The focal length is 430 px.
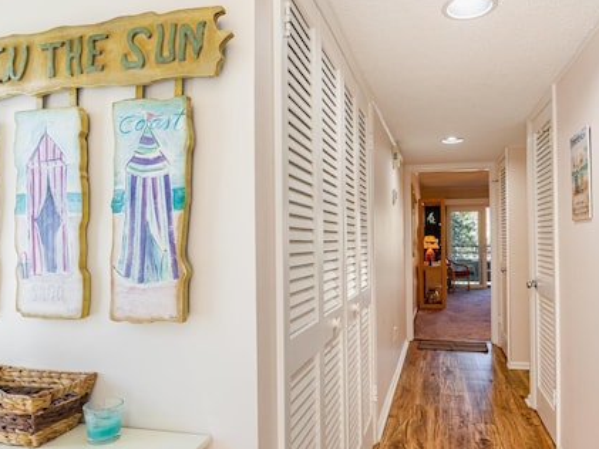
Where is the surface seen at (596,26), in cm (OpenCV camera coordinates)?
(125, -83, 178)

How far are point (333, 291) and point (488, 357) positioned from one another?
3.61 metres

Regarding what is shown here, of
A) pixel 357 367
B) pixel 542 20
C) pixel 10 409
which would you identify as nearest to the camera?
pixel 10 409

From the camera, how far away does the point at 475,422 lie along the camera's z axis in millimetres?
2889

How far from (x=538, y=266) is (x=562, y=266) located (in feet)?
2.38

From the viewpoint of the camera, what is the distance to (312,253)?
1462mm

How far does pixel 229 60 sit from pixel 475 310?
7.59 m

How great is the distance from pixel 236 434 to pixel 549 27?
1.98 meters

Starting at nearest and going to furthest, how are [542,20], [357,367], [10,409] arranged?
[10,409] < [542,20] < [357,367]

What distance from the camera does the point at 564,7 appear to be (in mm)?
1663

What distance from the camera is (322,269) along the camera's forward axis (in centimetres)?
155

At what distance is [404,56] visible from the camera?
2.11 metres

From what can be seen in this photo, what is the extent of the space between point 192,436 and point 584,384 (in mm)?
1900

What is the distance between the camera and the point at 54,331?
49.4 inches

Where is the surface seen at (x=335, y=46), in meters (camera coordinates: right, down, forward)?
(0.16, -0.74, 1.86)

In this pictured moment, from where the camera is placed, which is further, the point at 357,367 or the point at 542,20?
the point at 357,367

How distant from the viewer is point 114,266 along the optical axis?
1166mm

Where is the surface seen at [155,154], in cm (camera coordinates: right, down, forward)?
(-36, -17, 114)

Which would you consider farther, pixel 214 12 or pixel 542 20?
pixel 542 20

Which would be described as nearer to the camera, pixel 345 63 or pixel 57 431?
pixel 57 431

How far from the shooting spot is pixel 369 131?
8.72 ft

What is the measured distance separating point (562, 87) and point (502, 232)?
2.76 metres

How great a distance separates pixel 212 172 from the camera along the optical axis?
3.63ft
